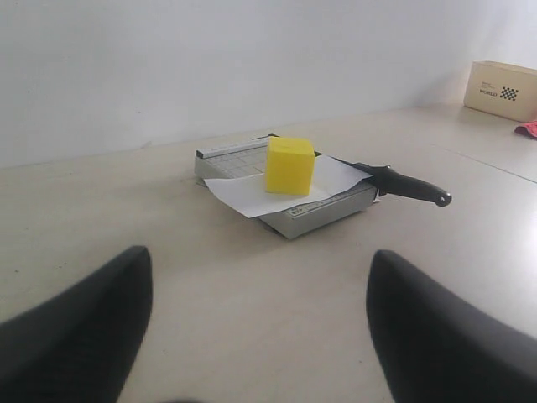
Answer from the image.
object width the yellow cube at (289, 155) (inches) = 2.5
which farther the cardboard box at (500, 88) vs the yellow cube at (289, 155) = cardboard box
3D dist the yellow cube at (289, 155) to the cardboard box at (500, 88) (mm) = 1063
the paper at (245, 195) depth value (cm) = 53.8
